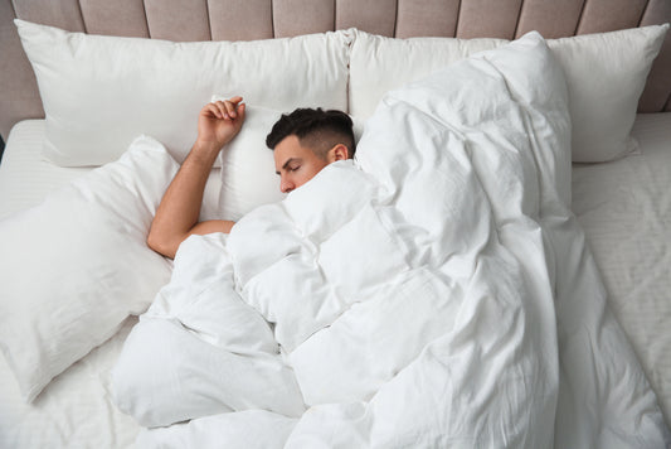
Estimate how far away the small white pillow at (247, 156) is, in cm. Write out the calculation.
Opposite edges: (247, 105), (243, 216)
True span: about 32.4 cm
Apparent span = sqrt((247 - 243)^2 + (216 - 105)^2) = 111 px
Focal length: about 450 px
Distance = focal length * true span / apparent span = 450 * 32.4 / 111 = 131.4 cm
